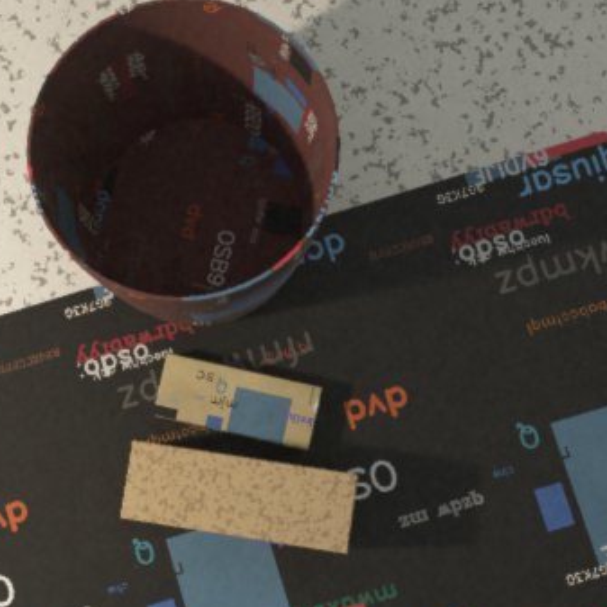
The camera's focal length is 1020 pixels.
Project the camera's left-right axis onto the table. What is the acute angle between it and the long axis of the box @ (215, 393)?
12°

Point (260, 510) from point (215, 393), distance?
10 cm

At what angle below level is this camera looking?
79°

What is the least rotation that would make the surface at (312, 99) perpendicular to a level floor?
3°

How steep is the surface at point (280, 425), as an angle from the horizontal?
0°

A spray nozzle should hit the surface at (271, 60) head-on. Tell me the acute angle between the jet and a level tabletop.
3°

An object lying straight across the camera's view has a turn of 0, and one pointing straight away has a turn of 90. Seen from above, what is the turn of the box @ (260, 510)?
8°

